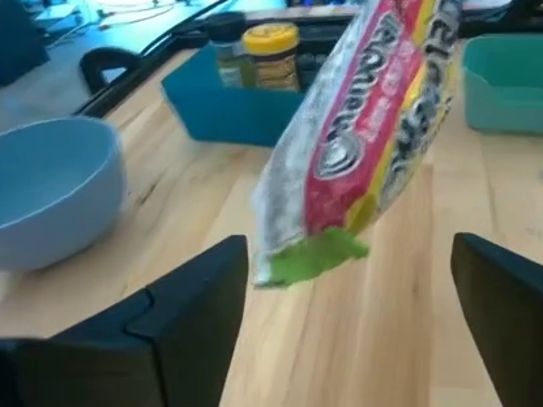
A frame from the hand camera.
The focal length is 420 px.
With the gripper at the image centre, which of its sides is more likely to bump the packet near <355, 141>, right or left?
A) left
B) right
B) right

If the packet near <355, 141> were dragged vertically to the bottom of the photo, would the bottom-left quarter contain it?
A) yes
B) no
B) no

